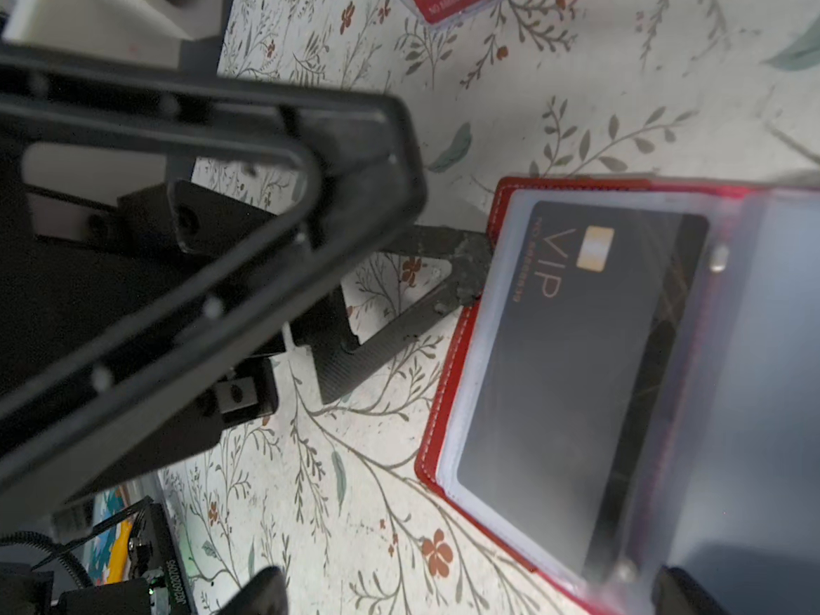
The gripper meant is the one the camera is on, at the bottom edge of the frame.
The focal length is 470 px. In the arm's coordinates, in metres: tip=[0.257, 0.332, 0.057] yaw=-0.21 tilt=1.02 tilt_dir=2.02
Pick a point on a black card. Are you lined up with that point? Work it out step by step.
Black card: at (606, 262)
Going straight down, the gripper lands at: (568, 567)
Offset right in the picture ≈ 0.018 m
Offset up in the picture ≈ 0.070 m
Picture right, in the arm's axes = (cos(yaw), sin(yaw)) = (cos(-0.21), sin(-0.21)) = (0.978, -0.208)
Picture up, in the arm's axes = (-sin(yaw), cos(yaw)) = (0.208, 0.978)
Move = offset right * picture right + offset up * picture up = 0.018 * (0.978, -0.208) + 0.070 * (0.208, 0.978) = (0.032, 0.065) m
New position = tip + move = (0.257, 0.332) + (0.032, 0.065) = (0.289, 0.397) m
Length of the move = sqrt(0.032^2 + 0.065^2) = 0.072 m
Lined up (within 0.02 m)? 0.072 >= 0.02, so no
